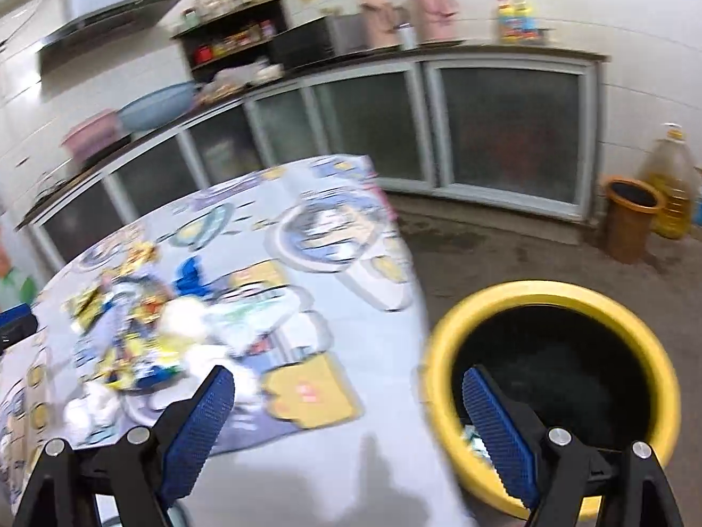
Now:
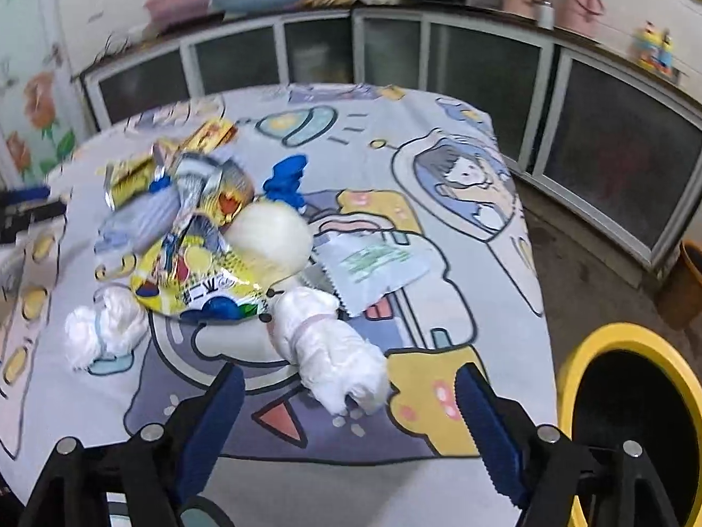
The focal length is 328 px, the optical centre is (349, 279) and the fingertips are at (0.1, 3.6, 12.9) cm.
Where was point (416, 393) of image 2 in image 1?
[287, 393]
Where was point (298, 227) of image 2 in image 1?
[200, 309]
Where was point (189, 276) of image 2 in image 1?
[132, 358]
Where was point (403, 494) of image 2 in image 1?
[283, 460]
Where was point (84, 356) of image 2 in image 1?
[83, 434]
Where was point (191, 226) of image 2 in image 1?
[128, 327]
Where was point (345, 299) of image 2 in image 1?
[234, 346]
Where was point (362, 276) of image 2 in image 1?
[238, 328]
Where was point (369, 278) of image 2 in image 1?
[245, 328]
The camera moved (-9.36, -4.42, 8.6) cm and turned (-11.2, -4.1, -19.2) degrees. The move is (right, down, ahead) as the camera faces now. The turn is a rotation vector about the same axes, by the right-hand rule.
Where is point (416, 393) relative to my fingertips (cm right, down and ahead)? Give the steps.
In image 1: (287, 393)
Lens distortion: too large to triangulate
Estimated depth ≈ 18.6 cm
Right of the camera ≈ 4.1 cm
Down from the camera ≈ 6.9 cm
Offset = (right, down, depth) − fingertips = (4.1, 6.9, 18.6) − (0.1, 3.6, 12.9) = (4.0, 3.3, 5.7) cm
Would closing now pinch that exact spot? no
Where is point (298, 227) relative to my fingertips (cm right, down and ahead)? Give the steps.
In image 1: (200, 309)
Lens distortion: too large to triangulate
Estimated depth ≈ 26.7 cm
Right of the camera = (x − centre x) × depth / focal length = (298 − 349) × 26.7 / 328 = -4.2 cm
Down from the camera = (y − centre y) × depth / focal length = (227 − 279) × 26.7 / 328 = -4.2 cm
Offset = (right, down, depth) − fingertips = (-4.2, -4.2, 26.7) − (0.1, 3.6, 12.9) = (-4.3, -7.8, 13.8) cm
Would closing now pinch that exact spot? no
